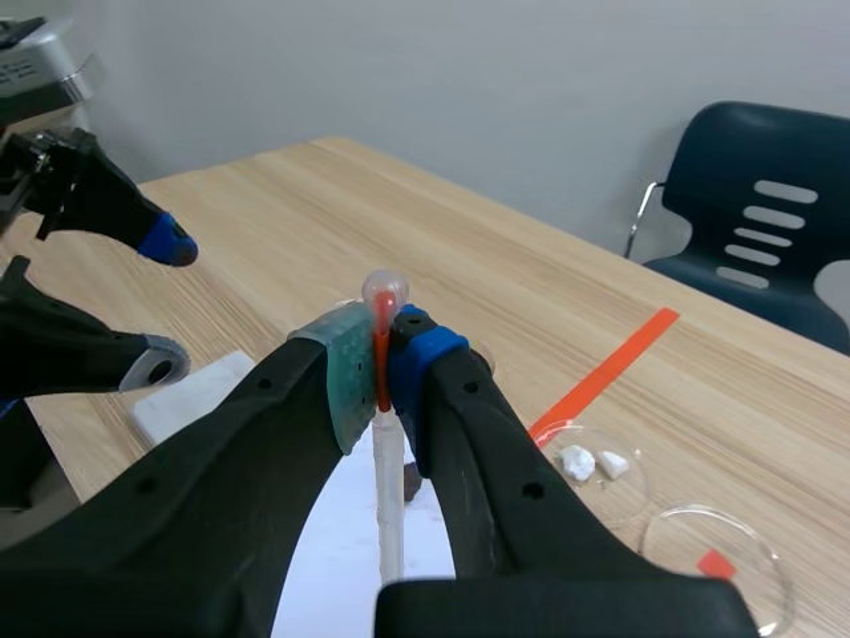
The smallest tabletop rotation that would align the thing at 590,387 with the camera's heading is 44 degrees.
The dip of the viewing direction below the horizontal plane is 38 degrees.
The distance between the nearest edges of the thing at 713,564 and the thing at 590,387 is 13 centimeters.
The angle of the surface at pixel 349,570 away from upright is 90 degrees.
